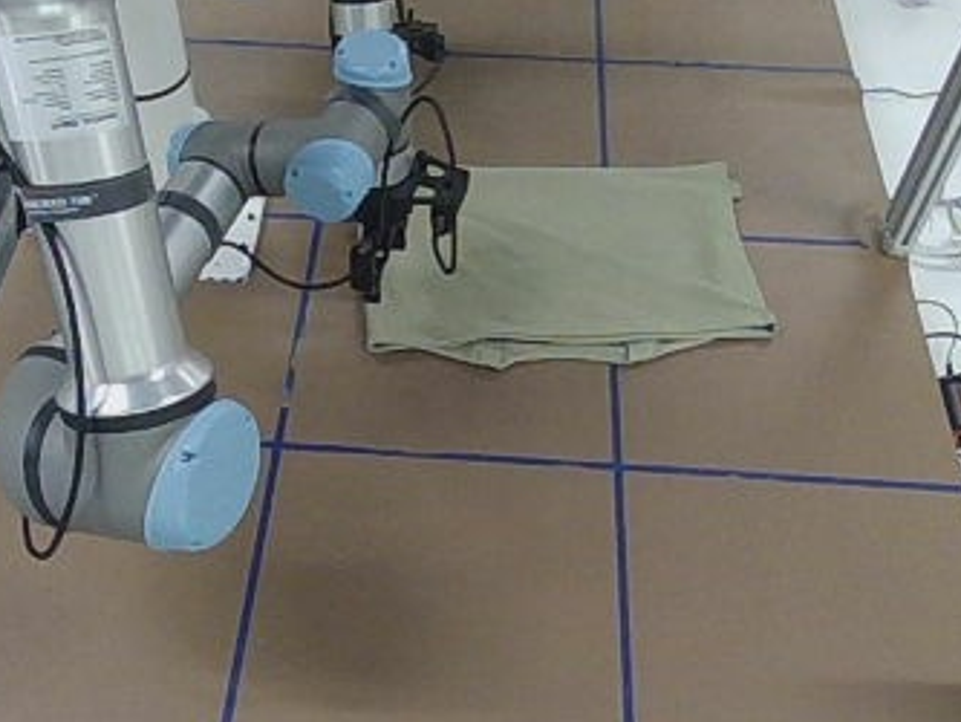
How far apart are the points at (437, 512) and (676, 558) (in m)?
0.27
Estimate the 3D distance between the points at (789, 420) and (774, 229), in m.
0.34
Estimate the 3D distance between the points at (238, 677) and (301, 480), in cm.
24.9
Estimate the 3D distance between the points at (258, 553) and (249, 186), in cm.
38.7
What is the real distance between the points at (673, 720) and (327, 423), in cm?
52.0
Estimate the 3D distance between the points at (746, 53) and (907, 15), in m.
0.47
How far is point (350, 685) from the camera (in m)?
1.08
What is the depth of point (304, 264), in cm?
142.7
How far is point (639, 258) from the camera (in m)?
1.43
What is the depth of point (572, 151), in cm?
156.9
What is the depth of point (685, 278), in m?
1.41
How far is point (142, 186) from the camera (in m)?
0.71
